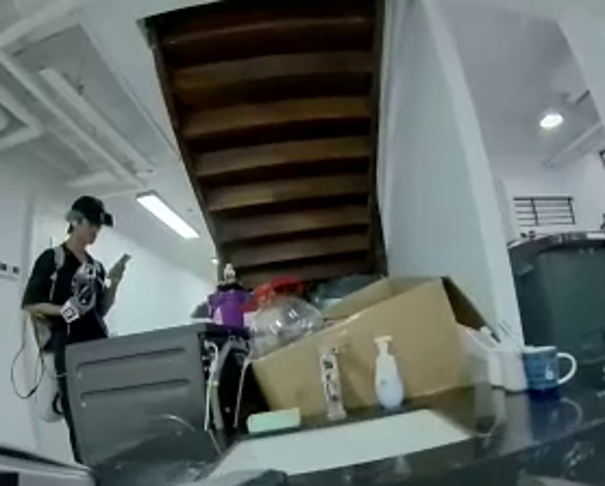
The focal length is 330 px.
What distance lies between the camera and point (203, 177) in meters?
2.307

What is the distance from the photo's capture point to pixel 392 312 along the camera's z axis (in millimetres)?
791

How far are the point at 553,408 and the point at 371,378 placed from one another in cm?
46.5

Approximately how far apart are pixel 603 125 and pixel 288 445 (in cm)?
195.6

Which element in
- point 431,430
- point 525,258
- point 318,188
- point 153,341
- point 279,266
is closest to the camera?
point 431,430

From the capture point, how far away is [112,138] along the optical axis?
7.884ft

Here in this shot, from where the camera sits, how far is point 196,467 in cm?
49.0

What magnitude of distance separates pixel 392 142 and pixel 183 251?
9.243 ft

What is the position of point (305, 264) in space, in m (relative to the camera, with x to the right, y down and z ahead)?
(0.024, 0.184, 2.878)

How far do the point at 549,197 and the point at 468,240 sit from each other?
3543mm

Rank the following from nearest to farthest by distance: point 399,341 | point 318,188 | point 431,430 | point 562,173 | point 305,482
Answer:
point 305,482
point 431,430
point 399,341
point 318,188
point 562,173

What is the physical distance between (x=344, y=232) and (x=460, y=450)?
243.1cm

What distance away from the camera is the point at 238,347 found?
1.137 metres

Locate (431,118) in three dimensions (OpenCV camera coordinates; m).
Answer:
(0.597, -0.629, 1.517)

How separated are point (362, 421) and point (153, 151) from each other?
2.842m

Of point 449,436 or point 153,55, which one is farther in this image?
point 153,55

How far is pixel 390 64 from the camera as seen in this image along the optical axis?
200.7 cm

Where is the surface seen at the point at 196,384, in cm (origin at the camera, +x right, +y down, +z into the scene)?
(-33.0, 40.3, 93.8)

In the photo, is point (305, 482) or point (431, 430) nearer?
point (305, 482)

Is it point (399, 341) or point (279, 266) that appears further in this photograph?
point (279, 266)

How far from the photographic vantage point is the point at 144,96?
6.850ft

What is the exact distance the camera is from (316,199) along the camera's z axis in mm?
2487

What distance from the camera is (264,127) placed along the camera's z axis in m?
2.155
